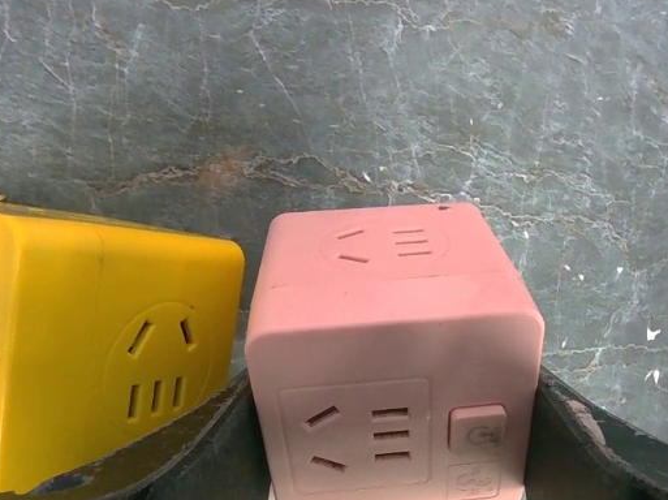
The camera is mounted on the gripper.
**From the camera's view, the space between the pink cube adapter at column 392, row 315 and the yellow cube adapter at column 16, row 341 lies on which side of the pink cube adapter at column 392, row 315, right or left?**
left

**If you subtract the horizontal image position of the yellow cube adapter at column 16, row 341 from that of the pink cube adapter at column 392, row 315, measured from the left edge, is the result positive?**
yes

